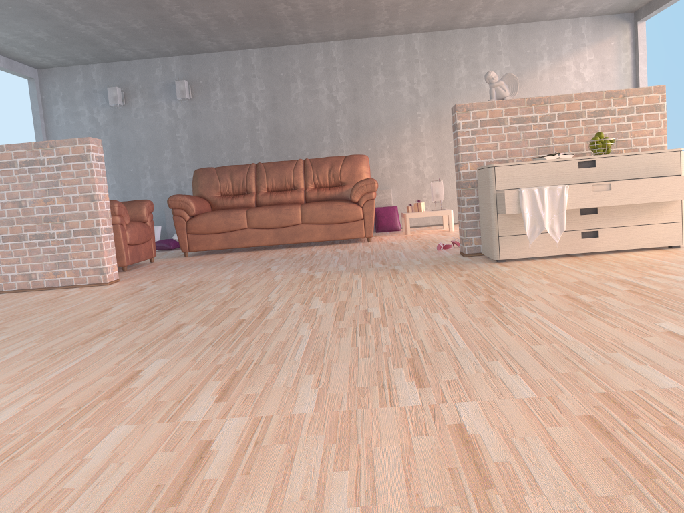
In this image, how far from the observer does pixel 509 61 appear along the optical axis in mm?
7529

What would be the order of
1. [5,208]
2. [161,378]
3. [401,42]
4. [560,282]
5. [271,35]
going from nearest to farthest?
1. [161,378]
2. [560,282]
3. [5,208]
4. [271,35]
5. [401,42]

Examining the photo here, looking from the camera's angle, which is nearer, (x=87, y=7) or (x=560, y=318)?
(x=560, y=318)

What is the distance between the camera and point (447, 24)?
7241mm

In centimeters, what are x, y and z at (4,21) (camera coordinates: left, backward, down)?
(330, -579, -230)

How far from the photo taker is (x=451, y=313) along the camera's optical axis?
2336 millimetres

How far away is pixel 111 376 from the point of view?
1841 millimetres

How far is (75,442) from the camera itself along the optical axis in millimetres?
1323

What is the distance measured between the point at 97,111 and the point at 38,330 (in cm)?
581

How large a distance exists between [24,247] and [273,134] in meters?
4.04

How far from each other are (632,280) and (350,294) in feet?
4.34

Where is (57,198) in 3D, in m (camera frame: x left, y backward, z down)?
(2.02, -4.22, -0.41)

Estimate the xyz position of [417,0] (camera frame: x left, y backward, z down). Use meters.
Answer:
(-0.80, -6.23, -2.69)

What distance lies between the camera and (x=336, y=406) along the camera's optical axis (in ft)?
4.63

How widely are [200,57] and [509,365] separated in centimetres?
707

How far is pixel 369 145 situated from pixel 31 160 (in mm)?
4406

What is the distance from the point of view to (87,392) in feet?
5.56

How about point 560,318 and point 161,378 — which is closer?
point 161,378

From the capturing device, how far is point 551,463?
40.9 inches

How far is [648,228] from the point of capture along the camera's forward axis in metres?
3.65

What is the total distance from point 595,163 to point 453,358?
2.44 metres

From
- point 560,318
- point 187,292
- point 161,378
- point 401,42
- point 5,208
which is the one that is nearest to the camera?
point 161,378
